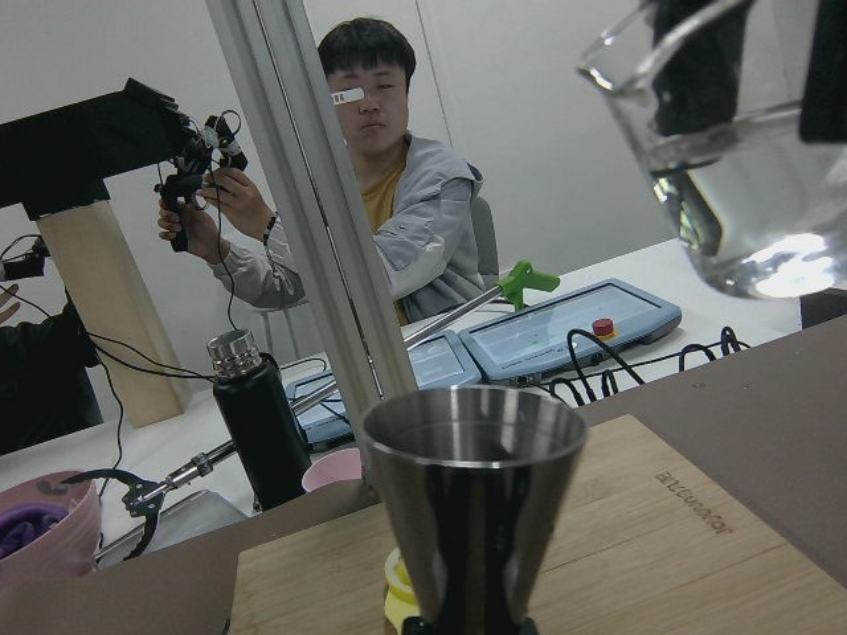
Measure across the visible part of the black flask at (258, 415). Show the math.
Real span ≈ 6.7 cm
Opposite edges: (228, 428), (288, 404)
Span in pixels = sqrt((288 - 228)^2 + (428 - 404)^2) = 65 px
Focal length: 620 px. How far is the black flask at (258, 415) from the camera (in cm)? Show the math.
Distance from the camera = focal length * real span / span in pixels = 620 * 6.7 / 65 = 63.9 cm
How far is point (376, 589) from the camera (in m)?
0.394
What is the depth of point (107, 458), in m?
1.005
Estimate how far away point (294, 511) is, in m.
0.527
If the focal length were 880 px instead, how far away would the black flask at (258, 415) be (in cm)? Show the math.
Distance from the camera = focal length * real span / span in pixels = 880 * 6.7 / 65 = 90.7 cm
